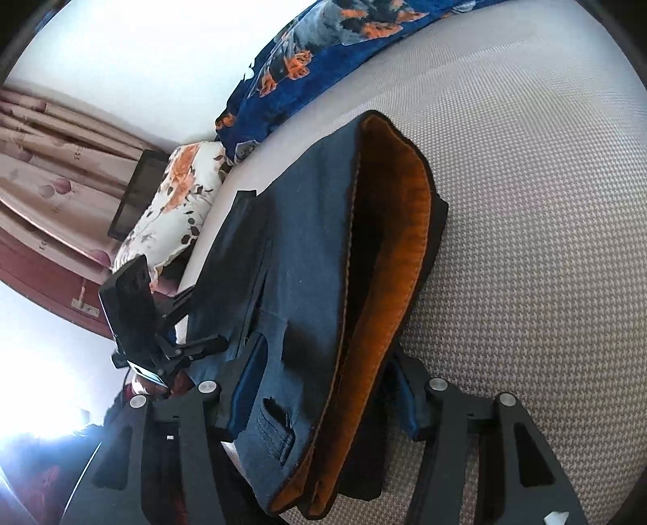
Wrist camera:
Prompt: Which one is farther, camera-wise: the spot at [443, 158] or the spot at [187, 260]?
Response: the spot at [187, 260]

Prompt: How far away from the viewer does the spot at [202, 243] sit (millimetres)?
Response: about 599 millimetres

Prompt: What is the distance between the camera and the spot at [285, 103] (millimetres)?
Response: about 420 millimetres

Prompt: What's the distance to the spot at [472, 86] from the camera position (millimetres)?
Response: about 123 millimetres

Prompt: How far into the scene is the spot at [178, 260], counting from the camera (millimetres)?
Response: about 688 millimetres

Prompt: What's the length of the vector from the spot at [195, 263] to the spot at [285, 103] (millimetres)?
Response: about 431 millimetres

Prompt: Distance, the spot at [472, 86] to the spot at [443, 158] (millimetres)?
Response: about 84 millimetres

